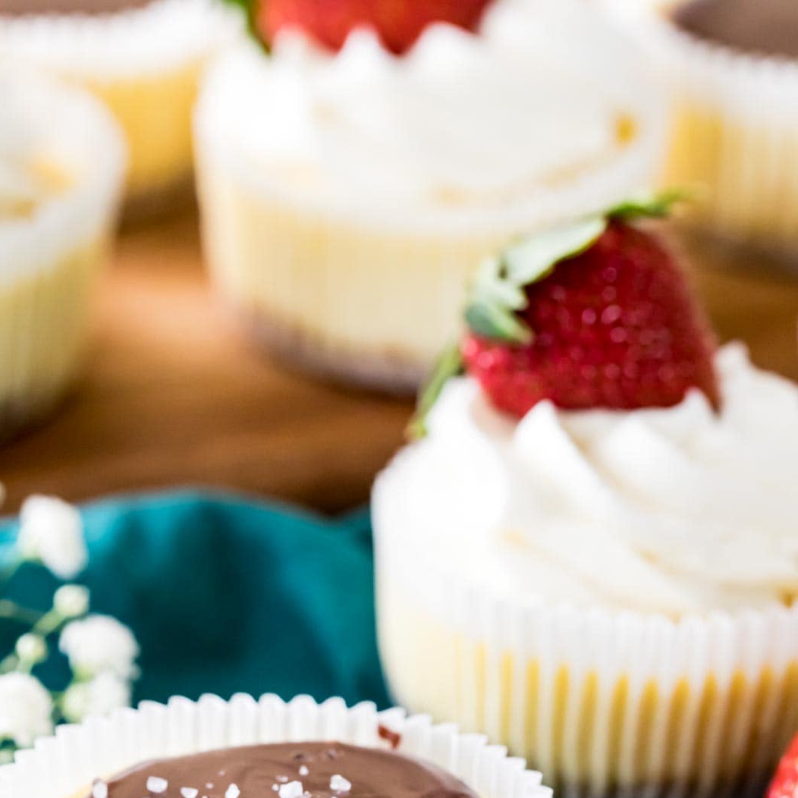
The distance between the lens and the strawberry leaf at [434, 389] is 422 mm.
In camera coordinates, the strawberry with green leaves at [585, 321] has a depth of 399 mm.
